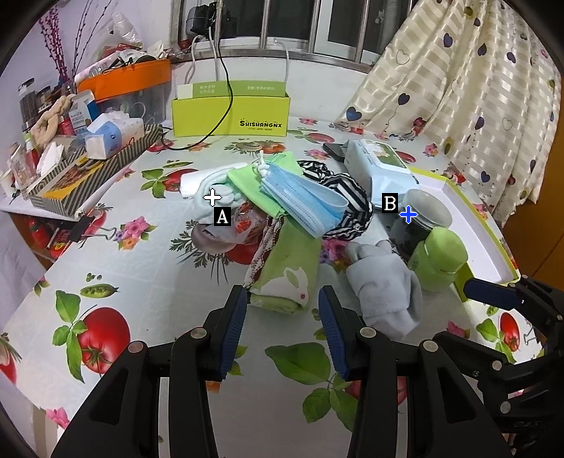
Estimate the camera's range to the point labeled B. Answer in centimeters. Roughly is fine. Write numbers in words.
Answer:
Twenty-two centimetres.
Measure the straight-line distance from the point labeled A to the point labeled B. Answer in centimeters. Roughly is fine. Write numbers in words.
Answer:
Twenty-two centimetres.
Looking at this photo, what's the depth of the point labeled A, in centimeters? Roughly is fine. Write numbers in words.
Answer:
Twenty-one centimetres.
